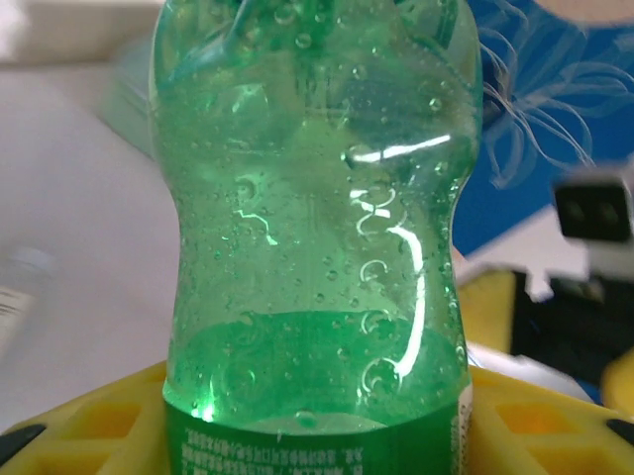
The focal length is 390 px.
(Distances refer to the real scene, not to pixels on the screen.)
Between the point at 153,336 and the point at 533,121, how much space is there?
1.928 feet

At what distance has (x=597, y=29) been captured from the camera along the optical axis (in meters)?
0.49

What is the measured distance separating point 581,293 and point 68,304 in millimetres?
444

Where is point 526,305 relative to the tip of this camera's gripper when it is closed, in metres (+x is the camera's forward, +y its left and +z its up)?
(0.164, -0.137, -0.011)

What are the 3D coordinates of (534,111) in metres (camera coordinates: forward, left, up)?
(0.561, -0.315, 0.183)

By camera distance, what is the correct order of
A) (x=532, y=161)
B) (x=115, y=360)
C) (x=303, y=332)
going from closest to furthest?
(x=303, y=332), (x=115, y=360), (x=532, y=161)

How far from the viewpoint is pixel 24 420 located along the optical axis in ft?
1.07

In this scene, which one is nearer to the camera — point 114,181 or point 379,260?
point 379,260

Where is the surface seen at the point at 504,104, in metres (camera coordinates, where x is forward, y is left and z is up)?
(0.576, -0.279, 0.198)

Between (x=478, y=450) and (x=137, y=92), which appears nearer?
(x=478, y=450)

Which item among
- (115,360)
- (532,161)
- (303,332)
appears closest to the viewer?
(303,332)

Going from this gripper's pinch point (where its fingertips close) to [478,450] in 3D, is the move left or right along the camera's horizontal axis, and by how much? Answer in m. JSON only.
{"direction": "right", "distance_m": 0.027}

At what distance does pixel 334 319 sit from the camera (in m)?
0.07

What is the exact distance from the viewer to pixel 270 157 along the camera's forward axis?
0.247 ft

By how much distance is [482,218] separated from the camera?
659 mm

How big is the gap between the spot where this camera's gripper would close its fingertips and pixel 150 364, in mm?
375

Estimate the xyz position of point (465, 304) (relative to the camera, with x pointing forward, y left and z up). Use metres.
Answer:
(0.239, -0.091, -0.042)

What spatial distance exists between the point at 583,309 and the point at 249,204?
0.792 feet

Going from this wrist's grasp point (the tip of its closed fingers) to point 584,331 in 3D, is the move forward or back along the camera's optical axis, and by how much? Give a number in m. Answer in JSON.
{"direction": "forward", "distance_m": 0.138}

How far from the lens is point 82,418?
0.07 metres

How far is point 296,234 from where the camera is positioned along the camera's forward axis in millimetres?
72

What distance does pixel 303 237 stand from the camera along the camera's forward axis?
0.07 metres

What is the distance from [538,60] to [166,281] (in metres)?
0.58

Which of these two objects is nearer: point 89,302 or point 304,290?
point 304,290

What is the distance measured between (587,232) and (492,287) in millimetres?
62

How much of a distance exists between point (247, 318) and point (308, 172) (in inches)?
1.15

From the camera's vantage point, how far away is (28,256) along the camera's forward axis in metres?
0.39
